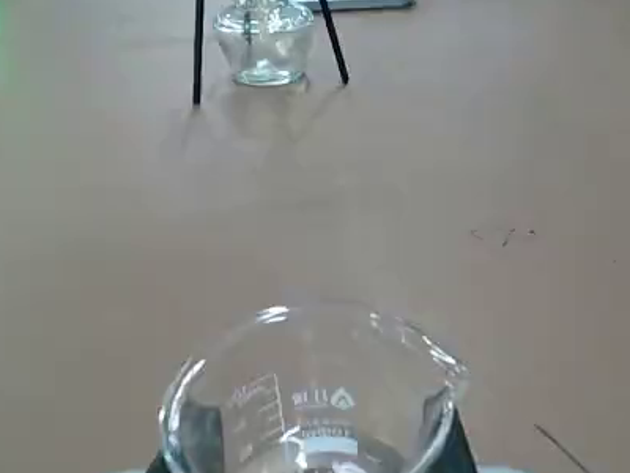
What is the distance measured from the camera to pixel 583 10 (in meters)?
0.624

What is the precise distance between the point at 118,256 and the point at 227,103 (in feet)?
0.635

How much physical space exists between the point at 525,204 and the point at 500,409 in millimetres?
140

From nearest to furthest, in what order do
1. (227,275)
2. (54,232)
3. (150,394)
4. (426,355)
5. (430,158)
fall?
(426,355), (150,394), (227,275), (54,232), (430,158)

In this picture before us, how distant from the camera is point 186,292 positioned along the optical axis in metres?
0.272

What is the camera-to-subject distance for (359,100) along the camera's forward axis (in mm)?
445

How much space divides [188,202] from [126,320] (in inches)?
3.71

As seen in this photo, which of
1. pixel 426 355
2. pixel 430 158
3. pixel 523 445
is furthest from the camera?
pixel 430 158

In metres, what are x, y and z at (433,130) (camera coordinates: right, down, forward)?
(0.079, -0.070, 0.396)

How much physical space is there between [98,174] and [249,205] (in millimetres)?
104

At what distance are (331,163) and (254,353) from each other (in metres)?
0.216

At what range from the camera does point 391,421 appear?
0.162m

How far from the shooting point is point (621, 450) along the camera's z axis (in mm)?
190

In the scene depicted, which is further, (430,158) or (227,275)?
(430,158)

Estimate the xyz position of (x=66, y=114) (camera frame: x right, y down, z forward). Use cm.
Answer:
(-18.0, -8.9, 45.2)

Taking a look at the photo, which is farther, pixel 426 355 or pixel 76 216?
pixel 76 216

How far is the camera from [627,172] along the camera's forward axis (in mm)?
334

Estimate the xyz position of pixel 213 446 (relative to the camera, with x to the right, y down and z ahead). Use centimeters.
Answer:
(-2.3, 4.8, 14.2)

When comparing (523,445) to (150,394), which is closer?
(523,445)

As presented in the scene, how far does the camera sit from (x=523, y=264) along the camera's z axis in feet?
0.893

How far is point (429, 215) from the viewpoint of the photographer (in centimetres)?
31.1

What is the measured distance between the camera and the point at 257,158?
0.375m
